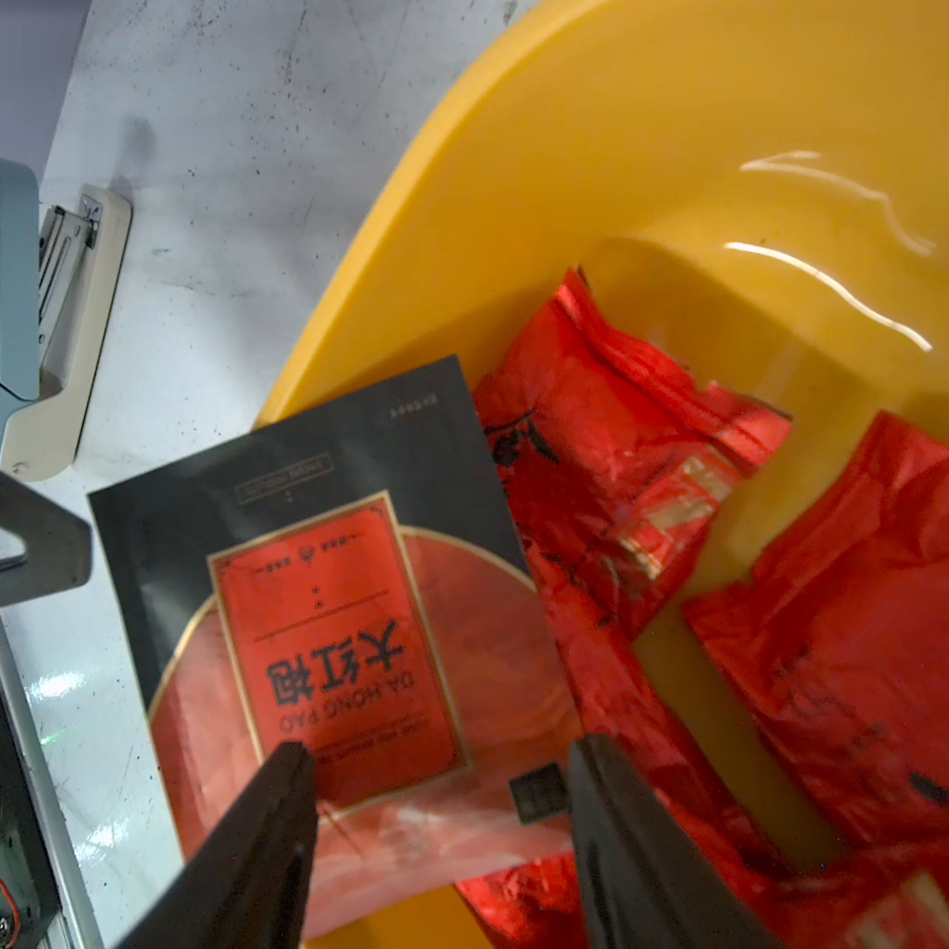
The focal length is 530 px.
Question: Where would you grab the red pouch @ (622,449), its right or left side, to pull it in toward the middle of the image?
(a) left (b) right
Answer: a

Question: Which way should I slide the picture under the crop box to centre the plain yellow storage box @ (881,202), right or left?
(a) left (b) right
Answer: a

